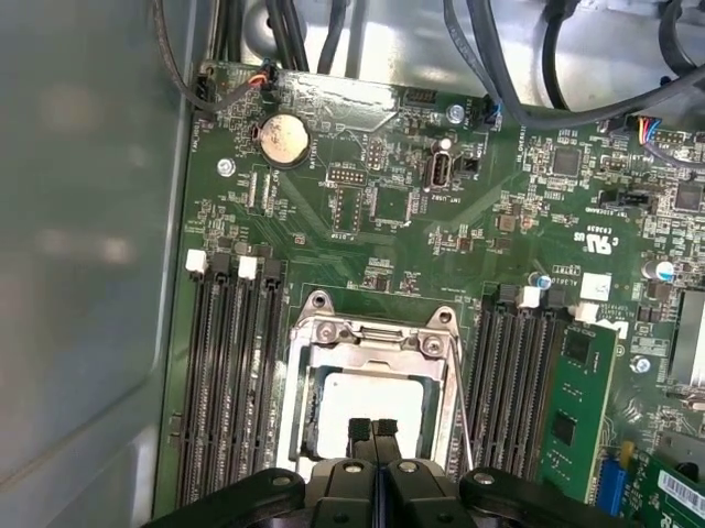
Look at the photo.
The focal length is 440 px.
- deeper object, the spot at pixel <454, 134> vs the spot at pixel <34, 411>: The spot at pixel <454, 134>.
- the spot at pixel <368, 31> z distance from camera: 198 mm.
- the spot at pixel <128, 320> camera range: 154 mm.
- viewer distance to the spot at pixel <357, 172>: 188 mm.
